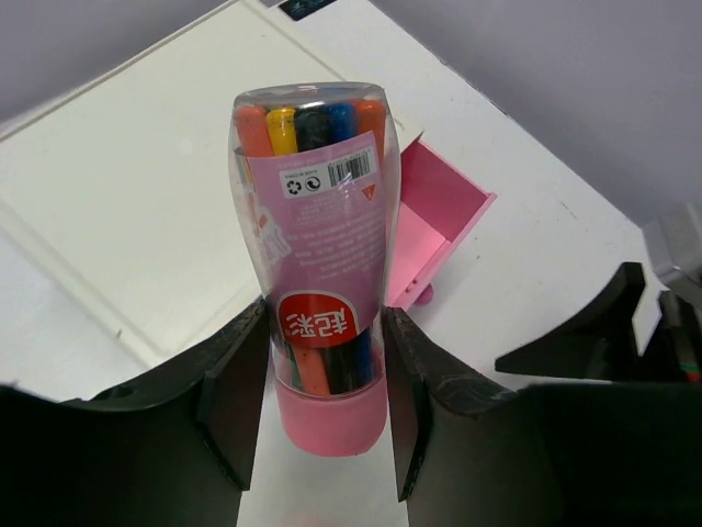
For this image, determine the depth of the spot at (599, 328).
[A] 271 mm
[B] 183 mm
A
Estimate how far from the lens the spot at (397, 77) is.
[A] 197 mm
[B] 323 mm
[C] 120 mm
[D] 530 mm
D
depth from camera for the spot at (438, 277)
[A] 436 mm
[B] 205 mm
A
The spot at (663, 258): more than 300 mm from the lens or not?
[A] No
[B] Yes
A
Estimate the distance from the camera to the spot at (206, 71).
[A] 145 mm
[B] 536 mm
[C] 75 mm
[D] 279 mm
D
